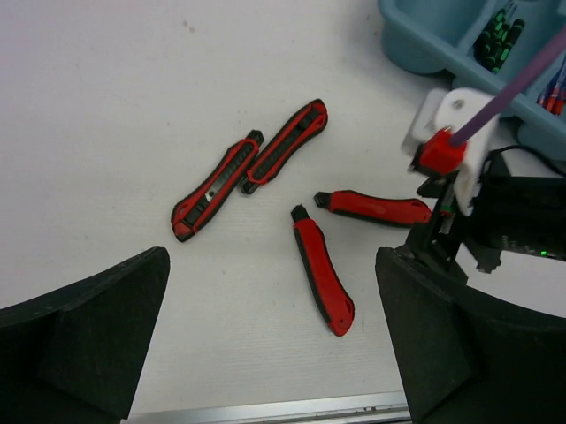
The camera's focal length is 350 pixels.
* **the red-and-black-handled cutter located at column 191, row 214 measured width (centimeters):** 3.1
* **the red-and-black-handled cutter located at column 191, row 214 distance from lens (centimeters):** 37.9
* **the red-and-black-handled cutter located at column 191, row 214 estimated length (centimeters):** 15.4
